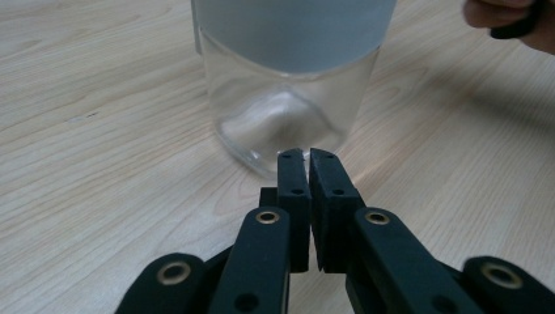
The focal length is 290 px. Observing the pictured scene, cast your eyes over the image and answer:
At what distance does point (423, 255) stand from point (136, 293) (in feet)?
0.182

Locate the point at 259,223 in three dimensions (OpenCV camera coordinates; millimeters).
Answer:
(-4, 16, 70)

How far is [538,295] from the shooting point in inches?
1.94

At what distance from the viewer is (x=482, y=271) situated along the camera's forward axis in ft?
0.179

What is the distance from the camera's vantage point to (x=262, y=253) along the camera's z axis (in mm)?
59

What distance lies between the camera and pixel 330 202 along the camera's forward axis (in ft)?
0.258

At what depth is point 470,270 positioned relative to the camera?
55mm

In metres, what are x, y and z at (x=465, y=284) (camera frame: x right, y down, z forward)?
(0.037, 0.025, 0.055)

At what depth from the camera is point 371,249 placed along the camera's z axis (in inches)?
2.41

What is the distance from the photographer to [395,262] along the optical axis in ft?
0.183

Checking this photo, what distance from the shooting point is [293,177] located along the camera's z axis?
9.2cm

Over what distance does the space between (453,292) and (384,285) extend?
0.038ft

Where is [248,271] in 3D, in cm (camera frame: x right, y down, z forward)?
(-0.6, 2.2, 5.4)

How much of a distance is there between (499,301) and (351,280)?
34 millimetres

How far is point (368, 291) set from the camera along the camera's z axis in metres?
0.067
